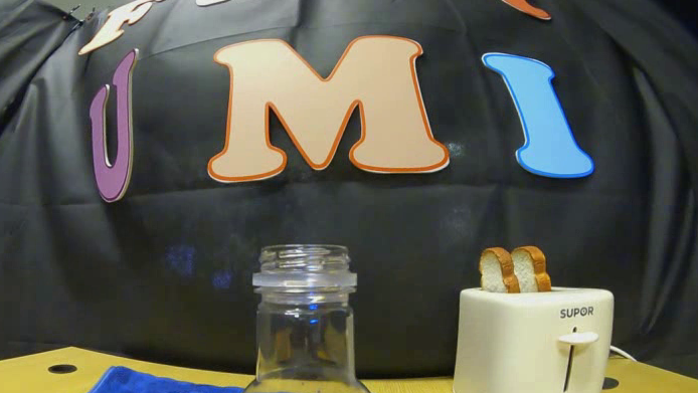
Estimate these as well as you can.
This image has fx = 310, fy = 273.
Seen from the camera, the surface at column 252, row 263 lies at a depth of 434 mm.
Relative to the camera, the surface at column 232, row 206 sits at a depth of 452 mm.
From where the picture was taken, the surface at column 389, row 176 is about 453 mm away.
Seen from the camera, the surface at column 274, row 111 lies at a depth of 472 mm.
The camera is separated from the surface at column 307, row 304 by 97 mm.
The estimated depth of the surface at column 160, row 123 from the camera is 479 mm.
From the lens, the surface at column 176, row 176 is about 463 mm away.
The actual distance between the surface at column 252, row 263 and the surface at column 307, row 304 is close to 368 mm.
